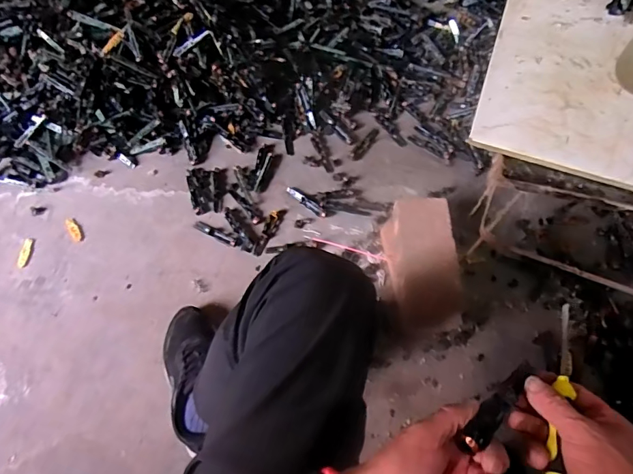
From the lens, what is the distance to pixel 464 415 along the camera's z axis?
1.123 feet

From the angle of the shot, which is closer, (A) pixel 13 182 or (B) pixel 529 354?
(B) pixel 529 354

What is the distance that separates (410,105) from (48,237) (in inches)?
31.67

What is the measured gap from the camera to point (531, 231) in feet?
2.898

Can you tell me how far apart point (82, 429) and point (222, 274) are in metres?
0.344

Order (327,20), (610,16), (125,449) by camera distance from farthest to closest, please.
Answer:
(327,20)
(125,449)
(610,16)

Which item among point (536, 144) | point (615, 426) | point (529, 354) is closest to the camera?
point (615, 426)

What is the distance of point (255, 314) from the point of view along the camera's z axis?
423 millimetres

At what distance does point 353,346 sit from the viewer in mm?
403

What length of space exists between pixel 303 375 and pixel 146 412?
49.6cm

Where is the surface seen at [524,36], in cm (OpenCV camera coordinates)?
(24.3, -23.5, 51.8)

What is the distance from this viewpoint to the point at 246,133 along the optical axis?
0.967m

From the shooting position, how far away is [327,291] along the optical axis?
1.323 ft

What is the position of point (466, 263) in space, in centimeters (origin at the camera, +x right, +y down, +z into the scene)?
(28.7, 5.2, 85.1)

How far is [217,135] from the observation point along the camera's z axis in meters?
0.948

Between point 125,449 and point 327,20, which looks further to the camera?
point 327,20

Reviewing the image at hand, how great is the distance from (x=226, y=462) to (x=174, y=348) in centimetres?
43.7

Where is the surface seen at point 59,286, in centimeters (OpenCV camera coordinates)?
(-48.2, 9.3, 83.0)

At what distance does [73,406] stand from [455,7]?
46.82 inches

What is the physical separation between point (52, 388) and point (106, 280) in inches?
7.90

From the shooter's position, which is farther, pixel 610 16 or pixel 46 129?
pixel 46 129

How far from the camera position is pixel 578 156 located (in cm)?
45.3

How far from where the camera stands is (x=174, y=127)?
3.073 feet
